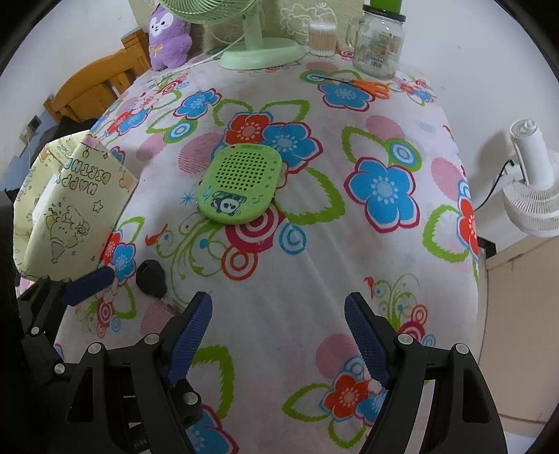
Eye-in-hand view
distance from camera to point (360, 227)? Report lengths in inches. Approx. 6.9 inches
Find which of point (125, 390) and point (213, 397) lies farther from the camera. Point (213, 397)
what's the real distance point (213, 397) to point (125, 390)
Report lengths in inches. Approx. 3.7 inches
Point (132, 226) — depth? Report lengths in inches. Approx. 7.6 inches
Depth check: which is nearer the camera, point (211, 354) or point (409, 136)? Point (211, 354)
